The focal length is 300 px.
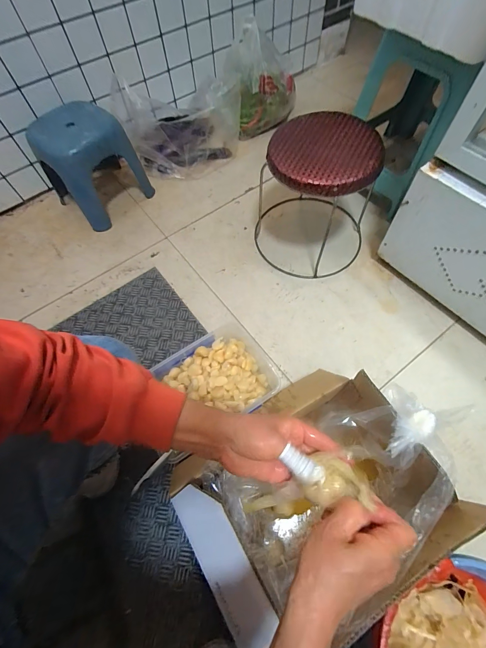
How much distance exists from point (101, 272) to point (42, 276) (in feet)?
0.623

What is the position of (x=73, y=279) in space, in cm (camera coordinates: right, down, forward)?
(-53.8, -14.1, 96.0)

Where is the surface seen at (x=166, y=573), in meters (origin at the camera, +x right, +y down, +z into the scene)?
(-0.159, 0.521, 0.629)

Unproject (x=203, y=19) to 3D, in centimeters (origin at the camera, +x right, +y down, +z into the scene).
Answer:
(-13.3, -103.2, 102.2)

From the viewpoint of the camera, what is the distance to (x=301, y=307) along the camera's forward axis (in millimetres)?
895

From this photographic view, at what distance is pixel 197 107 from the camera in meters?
1.067

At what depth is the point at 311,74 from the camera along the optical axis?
4.801 ft

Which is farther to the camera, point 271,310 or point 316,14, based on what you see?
point 316,14

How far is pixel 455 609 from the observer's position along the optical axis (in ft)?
1.438

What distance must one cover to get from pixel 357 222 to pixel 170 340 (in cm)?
72.8

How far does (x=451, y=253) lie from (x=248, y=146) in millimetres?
896

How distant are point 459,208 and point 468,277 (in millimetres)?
168

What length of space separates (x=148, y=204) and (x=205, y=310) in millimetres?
506

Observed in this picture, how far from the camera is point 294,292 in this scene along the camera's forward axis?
920mm

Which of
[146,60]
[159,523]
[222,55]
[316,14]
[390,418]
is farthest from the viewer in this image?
[316,14]

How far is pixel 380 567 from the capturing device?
0.781 feet

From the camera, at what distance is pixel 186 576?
2.056ft

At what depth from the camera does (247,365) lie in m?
0.762

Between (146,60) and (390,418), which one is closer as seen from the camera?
(390,418)

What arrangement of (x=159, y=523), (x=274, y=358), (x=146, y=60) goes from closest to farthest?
1. (x=159, y=523)
2. (x=274, y=358)
3. (x=146, y=60)

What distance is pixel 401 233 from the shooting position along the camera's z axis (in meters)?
0.812

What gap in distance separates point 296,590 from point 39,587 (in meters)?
0.640

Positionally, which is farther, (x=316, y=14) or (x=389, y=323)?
(x=316, y=14)
